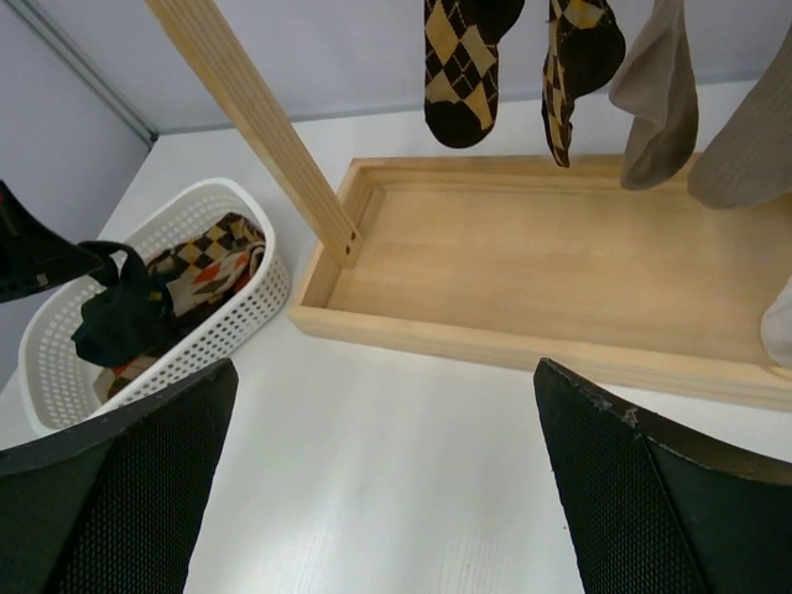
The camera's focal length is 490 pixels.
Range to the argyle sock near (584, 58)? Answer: Around 12.0 in.
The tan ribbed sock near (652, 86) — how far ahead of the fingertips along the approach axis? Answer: Around 7.8 in.
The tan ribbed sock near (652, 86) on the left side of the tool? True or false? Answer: False.
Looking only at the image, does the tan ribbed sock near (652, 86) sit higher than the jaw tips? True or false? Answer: True.
